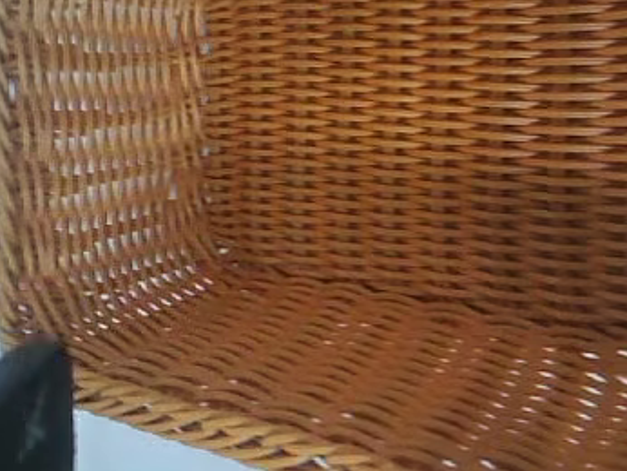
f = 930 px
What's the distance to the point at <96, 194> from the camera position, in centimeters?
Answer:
approx. 36.3 centimeters
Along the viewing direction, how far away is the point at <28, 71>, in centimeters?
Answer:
approx. 34.0 centimeters
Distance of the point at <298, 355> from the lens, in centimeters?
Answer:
approx. 30.7 centimeters
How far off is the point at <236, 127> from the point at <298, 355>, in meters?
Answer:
approx. 0.105 meters
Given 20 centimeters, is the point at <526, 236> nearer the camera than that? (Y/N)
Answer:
N
